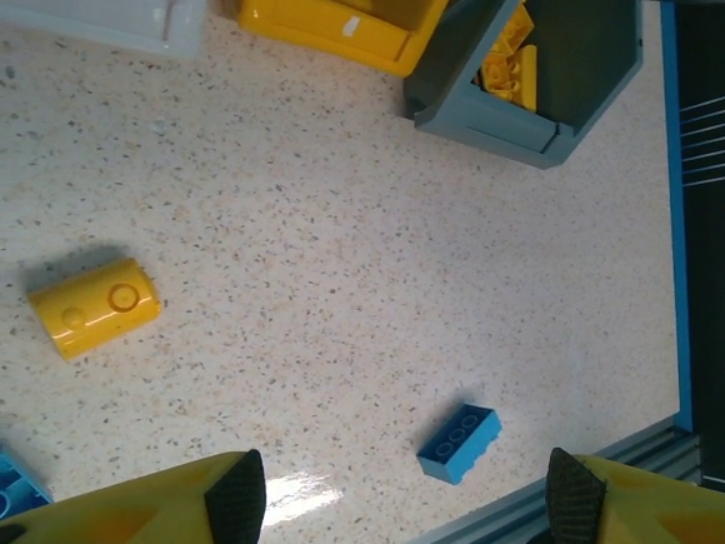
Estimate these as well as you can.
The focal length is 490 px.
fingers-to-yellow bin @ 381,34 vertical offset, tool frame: 0.08 metres up.
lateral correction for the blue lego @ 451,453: Right.
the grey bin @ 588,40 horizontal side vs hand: Right.
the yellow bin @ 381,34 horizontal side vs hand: Left.
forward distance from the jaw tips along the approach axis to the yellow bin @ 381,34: 0.28 metres.
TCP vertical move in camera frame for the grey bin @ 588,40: Up.
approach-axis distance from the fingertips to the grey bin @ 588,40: 0.38 metres.
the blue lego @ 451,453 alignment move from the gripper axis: 0.03 metres right, then 0.19 metres down.
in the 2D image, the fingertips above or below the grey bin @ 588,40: Below.
